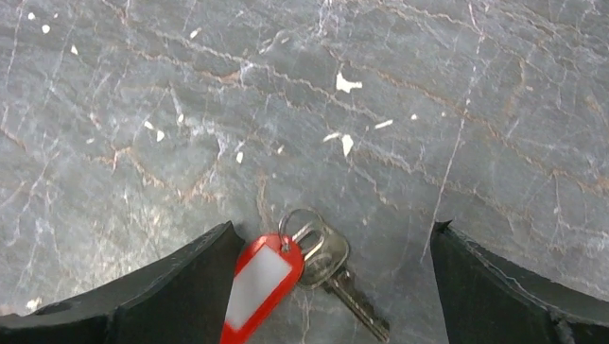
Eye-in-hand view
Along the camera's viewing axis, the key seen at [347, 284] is 153 mm out.
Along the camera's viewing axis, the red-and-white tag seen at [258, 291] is 149 mm out.
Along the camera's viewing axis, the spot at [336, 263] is 155 mm out.
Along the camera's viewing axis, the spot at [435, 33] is 172 mm out.
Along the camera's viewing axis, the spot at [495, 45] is 172 mm out.
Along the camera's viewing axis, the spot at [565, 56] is 172 mm out.
